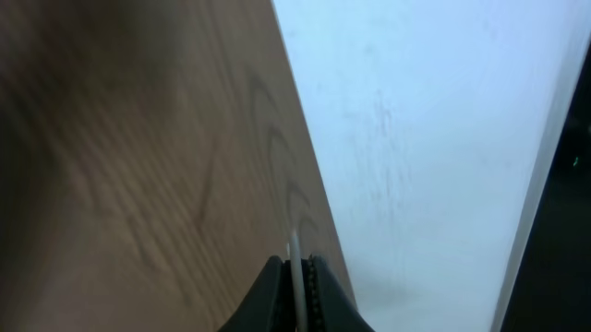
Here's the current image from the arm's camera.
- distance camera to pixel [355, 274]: 85 cm
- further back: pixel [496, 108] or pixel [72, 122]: pixel [496, 108]
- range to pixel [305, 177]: 58 cm
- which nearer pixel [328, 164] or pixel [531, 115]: pixel [531, 115]
